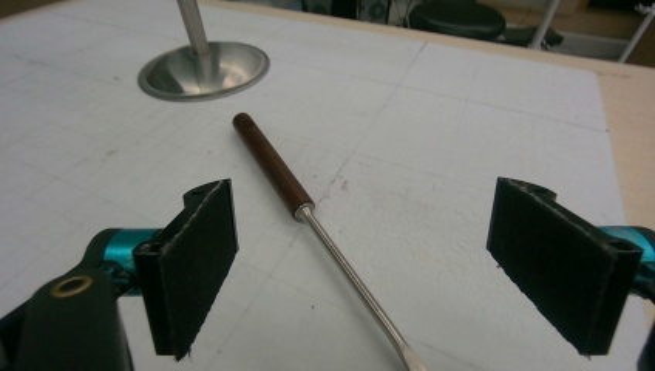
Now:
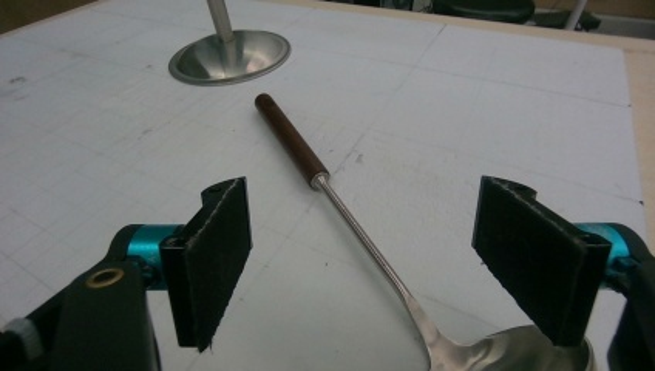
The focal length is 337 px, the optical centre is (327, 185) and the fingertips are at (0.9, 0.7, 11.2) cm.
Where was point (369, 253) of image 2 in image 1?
[359, 295]
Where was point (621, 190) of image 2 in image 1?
[607, 218]
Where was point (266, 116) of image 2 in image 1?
[245, 137]
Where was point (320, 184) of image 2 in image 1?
[304, 216]
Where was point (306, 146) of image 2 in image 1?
[288, 171]
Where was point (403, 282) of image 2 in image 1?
[397, 327]
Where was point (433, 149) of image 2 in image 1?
[420, 174]
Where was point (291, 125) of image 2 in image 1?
[271, 148]
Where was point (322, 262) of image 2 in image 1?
[308, 304]
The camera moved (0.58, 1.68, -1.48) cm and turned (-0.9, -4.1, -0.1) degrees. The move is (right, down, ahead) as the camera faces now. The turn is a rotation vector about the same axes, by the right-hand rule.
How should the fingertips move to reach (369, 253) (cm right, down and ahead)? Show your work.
In image 1: (359, 295)
Lens distortion: small
Corrected for the turn = (359, 295) rotated by (0.9, 4.1, 0.1) degrees = (383, 290)
Disparity in y = 290 - 253 = 37 px
Pixels from centre = 290 - 185 = 105 px
Depth = (focal length × move down - pixels from centre × move ahead) / disparity = (337 × 1.68 - 105 × (-1.48)) / 37 = (566.16 - (-155.4)) / 37 = 721.56 / 37 = 19.5 cm
Right of the camera = (x - centre x) × depth / focal length = (369 - 327) × 19.5 / 337 = 2.4 cm
Down from the camera = (y - centre y) × depth / focal length = (253 - 185) × 19.5 / 337 = 3.9 cm
Offset = (right, down, depth) - fingertips = (2.4, 3.9, 19.5) - (0.9, 0.7, 11.2) = (1.5, 3.2, 8.3) cm
Would the fingertips close on that exact spot? no
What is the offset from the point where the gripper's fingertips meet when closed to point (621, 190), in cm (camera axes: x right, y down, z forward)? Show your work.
In image 1: (607, 218)
Lens distortion: small
Corrected for the turn = (607, 218) rotated by (0.9, 4.1, 0.1) degrees = (650, 215)
Disparity in x = 650 - 621 = 29 px
Pixels from centre = 650 - 327 = 323 px
Depth = (focal length × move right - pixels from centre × move ahead) / disparity = (337 × 0.58 - 323 × (-1.48)) / 29 = (195.46 - (-478.04)) / 29 = 673.5 / 29 = 23.2 cm
Right of the camera ≈ 20.5 cm
Down from the camera ≈ 0.4 cm
Offset = (right, down, depth) - fingertips = (20.5, 0.4, 23.2) - (0.9, 0.7, 11.2) = (19.6, -0.3, 12.0) cm
Would the fingertips close on that exact spot? no
